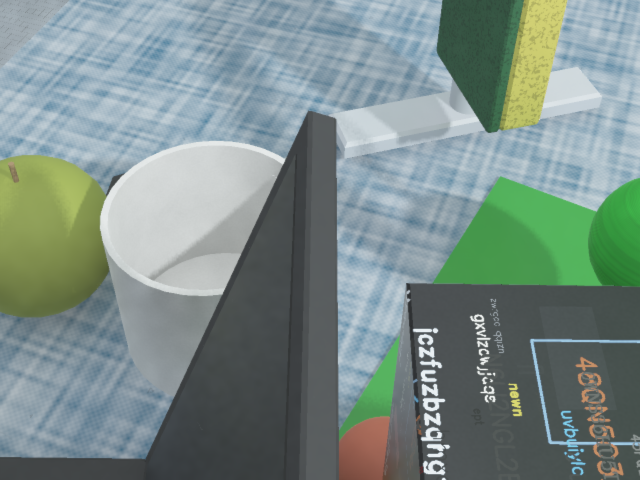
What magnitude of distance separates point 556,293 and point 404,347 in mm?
38

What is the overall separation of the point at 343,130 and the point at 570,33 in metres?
0.192

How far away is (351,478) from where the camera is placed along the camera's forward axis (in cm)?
34.6

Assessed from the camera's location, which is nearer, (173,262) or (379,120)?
(173,262)

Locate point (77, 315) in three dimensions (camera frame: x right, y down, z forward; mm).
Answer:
(-117, 36, 444)

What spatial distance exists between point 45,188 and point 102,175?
0.107 m

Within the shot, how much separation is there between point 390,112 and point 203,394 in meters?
0.283

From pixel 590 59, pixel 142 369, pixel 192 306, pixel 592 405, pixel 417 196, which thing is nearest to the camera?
pixel 592 405

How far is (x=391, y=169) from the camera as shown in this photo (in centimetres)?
51.7

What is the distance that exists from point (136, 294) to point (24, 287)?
0.210ft

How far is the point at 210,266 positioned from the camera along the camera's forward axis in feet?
1.512

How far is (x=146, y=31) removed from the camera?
23.81 inches

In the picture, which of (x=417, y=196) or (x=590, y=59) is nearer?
(x=417, y=196)

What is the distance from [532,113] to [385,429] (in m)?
0.184

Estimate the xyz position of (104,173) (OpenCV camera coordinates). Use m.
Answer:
(-0.120, -0.037, 0.512)

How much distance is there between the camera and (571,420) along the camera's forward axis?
0.626 feet

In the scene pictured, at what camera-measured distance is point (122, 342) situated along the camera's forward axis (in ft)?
1.422

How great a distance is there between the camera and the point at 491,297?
8.38 inches

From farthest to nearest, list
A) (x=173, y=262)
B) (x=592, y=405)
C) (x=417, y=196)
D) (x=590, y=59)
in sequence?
(x=590, y=59) > (x=417, y=196) > (x=173, y=262) > (x=592, y=405)

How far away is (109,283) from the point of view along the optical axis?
1.502 feet

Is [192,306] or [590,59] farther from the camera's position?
[590,59]

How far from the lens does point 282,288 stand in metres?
0.219

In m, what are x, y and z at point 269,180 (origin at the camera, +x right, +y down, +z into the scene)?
(-0.023, -0.027, 0.420)
